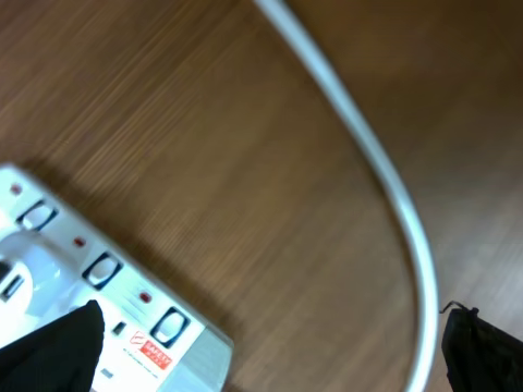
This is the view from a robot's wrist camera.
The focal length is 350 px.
Only counting the approach direction, the white adaptor is forward of the fingertip plane by 11.3cm.
Compared with the jaws, the white adaptor is off to the left.
